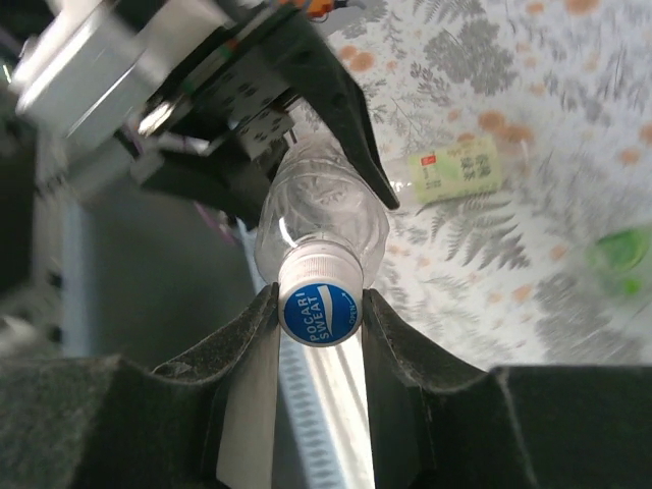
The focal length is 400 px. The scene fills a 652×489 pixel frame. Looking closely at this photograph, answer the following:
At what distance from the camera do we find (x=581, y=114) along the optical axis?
47.2cm

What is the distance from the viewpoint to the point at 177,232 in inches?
26.56

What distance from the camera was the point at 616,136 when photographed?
448mm

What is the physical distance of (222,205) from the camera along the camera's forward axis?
21.6 centimetres

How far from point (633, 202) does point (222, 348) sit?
0.481 meters

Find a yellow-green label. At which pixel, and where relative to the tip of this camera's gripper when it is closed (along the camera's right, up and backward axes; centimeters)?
[455,171], offset (14.6, 10.0, -30.3)

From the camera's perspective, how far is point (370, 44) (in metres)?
0.654

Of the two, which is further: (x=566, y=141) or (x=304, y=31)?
(x=566, y=141)

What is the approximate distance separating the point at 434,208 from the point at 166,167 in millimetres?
386

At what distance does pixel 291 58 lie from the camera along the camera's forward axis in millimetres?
160

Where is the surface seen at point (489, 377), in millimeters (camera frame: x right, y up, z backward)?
(14, -11, -34)

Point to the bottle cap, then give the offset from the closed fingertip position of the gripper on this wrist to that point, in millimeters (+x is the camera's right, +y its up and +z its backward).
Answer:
(320, 312), offset (0, 0, 36)

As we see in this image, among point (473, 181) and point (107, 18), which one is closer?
point (107, 18)

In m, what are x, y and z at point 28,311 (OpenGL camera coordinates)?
(-0.567, -0.129, -0.750)

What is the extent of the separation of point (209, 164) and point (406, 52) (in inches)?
20.36

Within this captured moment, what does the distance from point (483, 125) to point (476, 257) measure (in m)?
0.181

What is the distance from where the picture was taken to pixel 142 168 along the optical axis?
7.03 inches

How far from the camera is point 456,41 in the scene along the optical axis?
0.585 m

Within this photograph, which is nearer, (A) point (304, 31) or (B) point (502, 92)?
(A) point (304, 31)
